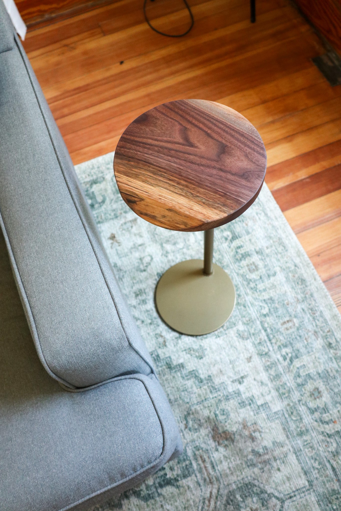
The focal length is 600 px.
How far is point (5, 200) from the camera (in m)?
1.428
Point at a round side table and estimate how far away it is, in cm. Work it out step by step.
Location: (191, 195)
Endpoints: (187, 99), (197, 334)
Apparent span = √((197 − 187)² + (334 − 99)²) = 235 px
Physical span ≈ 55.6 cm
Depth = focal length × physical span ÷ apparent span = 600 × 55.6 ÷ 235 = 142.0 cm
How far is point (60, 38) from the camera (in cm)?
248.8
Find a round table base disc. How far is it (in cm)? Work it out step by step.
Location: (194, 298)
Endpoints: (156, 293), (234, 303)
Apparent span = √((234 − 156)² + (303 − 293)²) = 79 px
Physical span ≈ 24.2 cm
Depth = focal length × physical span ÷ apparent span = 600 × 24.2 ÷ 79 = 183.8 cm
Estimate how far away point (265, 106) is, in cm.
219.5
